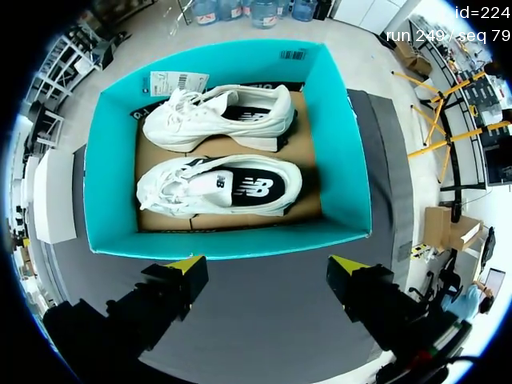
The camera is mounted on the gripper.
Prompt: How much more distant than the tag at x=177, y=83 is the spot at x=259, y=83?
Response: 54 millimeters.

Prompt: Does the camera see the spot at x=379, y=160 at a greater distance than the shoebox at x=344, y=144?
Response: Yep.

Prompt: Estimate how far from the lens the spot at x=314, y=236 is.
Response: 190 millimeters.

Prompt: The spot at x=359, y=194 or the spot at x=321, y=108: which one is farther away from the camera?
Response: The spot at x=321, y=108.

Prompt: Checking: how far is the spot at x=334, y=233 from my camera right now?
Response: 186 millimeters.

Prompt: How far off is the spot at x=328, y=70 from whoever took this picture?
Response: 181 millimeters.

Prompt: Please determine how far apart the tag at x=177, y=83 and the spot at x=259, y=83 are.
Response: 155 millimeters.

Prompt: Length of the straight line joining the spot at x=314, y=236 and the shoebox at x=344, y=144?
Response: 123 millimeters.

